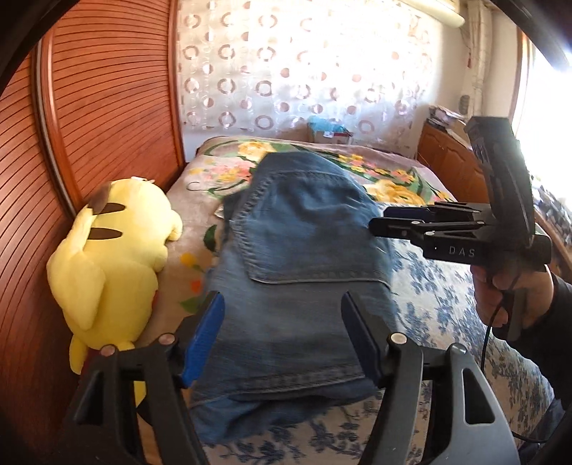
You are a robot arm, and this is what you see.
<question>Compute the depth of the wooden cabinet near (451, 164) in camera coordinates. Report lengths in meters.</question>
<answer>Its depth is about 1.414 m.</answer>
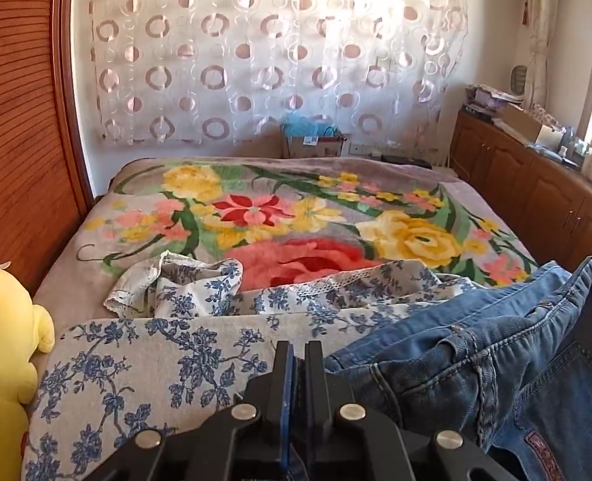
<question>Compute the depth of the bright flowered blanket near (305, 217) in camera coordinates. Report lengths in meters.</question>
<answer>Its depth is about 0.900 m.</answer>
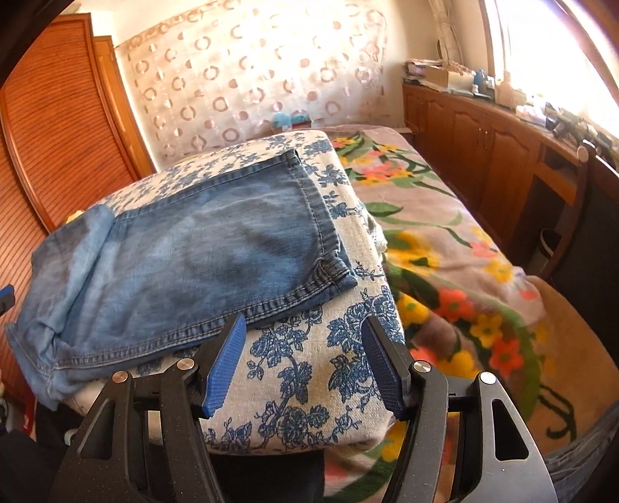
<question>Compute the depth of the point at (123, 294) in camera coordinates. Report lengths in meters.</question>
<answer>Its depth is about 0.177 m.</answer>
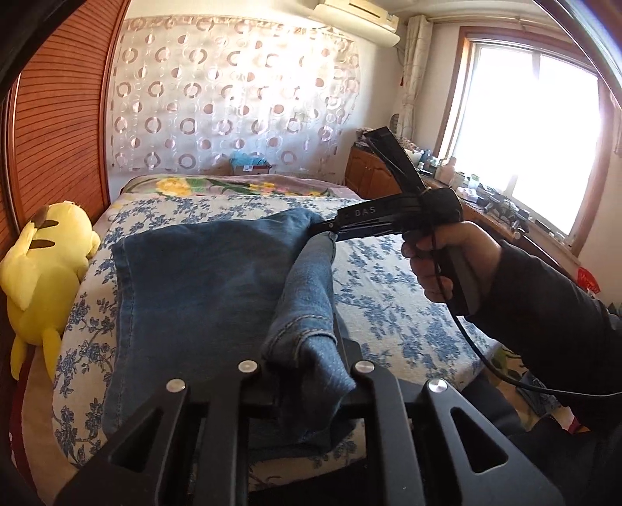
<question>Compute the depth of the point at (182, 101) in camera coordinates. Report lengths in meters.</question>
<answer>Its depth is about 1.435 m.</answer>
